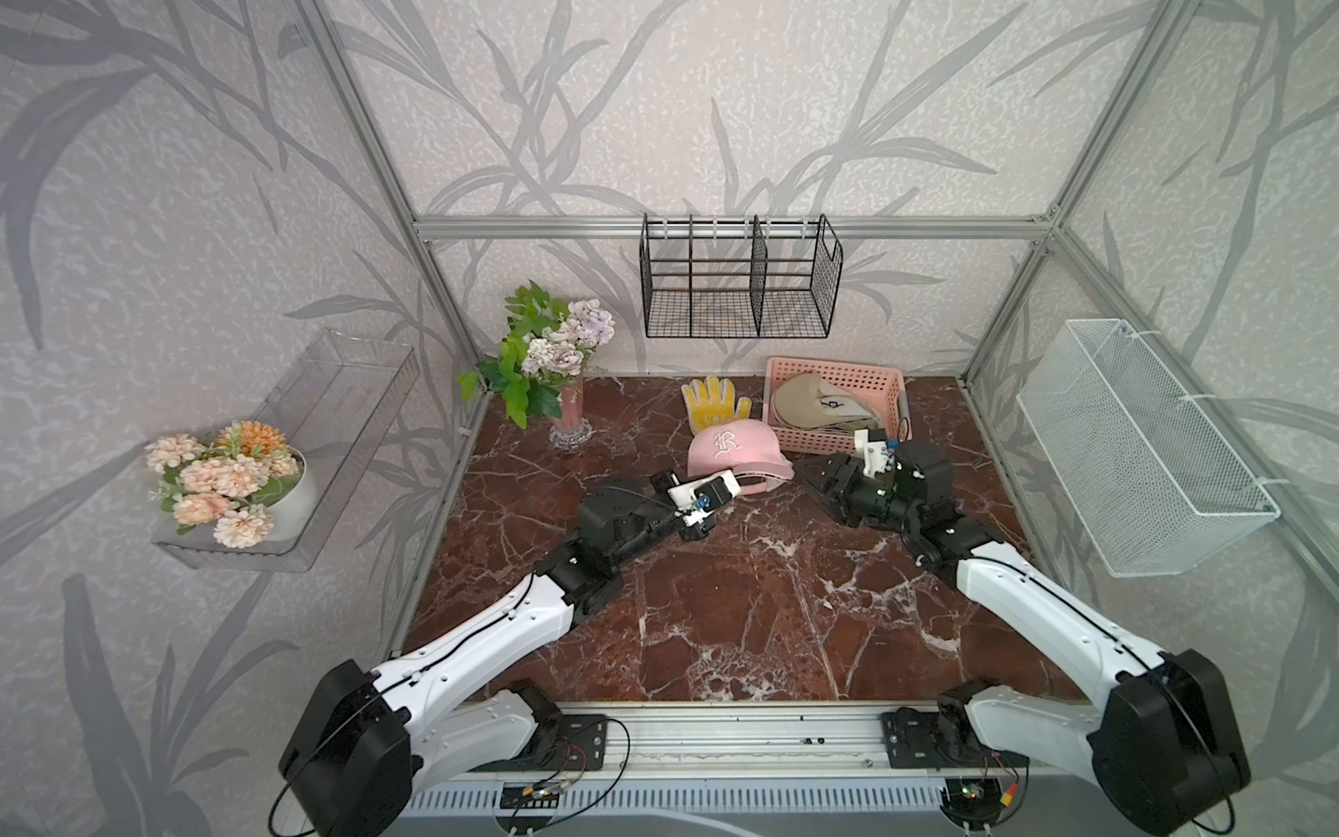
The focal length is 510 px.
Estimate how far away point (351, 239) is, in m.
0.826
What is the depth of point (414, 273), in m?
1.001
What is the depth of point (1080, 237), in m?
0.925
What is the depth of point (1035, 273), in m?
1.019
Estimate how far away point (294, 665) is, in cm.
71.6
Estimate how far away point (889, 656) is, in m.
0.836
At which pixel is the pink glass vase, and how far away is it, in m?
(571, 432), 1.086 m
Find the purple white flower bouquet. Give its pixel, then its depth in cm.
(549, 342), 85.2 cm
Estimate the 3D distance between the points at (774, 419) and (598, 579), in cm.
57.0
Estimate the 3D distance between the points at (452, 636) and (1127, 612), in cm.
98.0
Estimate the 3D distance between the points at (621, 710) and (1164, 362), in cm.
94.4
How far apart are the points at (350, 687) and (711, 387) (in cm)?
88.0
